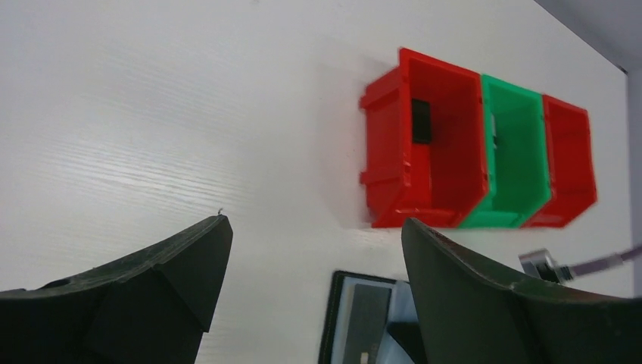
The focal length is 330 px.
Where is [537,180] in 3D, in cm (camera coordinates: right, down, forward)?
(27.6, -0.8, 42.3)

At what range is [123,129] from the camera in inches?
10.76

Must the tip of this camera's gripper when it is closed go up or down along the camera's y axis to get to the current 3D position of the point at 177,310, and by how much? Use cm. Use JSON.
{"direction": "down", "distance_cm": 2.1}

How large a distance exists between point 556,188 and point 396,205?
1.106 ft

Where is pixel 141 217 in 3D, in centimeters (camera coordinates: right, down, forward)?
(-15.4, 2.6, 27.2)

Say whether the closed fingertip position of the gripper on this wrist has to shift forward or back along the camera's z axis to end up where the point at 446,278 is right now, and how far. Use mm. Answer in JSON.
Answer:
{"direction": "back", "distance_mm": 56}

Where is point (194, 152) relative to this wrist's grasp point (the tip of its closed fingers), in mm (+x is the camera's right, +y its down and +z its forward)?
(-114, -47, 148)

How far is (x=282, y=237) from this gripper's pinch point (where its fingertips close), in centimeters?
18.6

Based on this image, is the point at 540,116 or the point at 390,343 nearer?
the point at 390,343

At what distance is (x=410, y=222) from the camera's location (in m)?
0.136

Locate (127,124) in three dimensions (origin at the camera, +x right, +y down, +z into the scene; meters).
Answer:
(-0.167, -0.052, 0.275)

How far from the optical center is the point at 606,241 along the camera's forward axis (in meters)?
0.627

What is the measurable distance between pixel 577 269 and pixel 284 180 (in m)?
0.273

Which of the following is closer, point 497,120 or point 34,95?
point 34,95

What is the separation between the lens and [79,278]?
0.257 feet

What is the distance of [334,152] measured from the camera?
36.6cm

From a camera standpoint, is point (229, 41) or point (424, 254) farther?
point (229, 41)

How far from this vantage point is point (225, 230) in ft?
0.468

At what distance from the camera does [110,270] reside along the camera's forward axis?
0.274 ft

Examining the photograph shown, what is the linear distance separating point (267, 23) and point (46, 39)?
19.0 centimetres

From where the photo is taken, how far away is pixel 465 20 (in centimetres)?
49.9

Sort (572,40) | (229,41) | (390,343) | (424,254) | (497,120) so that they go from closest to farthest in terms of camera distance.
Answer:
(424,254) < (229,41) < (390,343) < (497,120) < (572,40)

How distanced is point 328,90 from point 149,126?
0.188 meters

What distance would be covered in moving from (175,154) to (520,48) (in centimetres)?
58.2

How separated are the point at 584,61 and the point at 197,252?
843mm

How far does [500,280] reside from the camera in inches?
2.94

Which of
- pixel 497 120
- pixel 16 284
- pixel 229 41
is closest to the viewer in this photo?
pixel 16 284
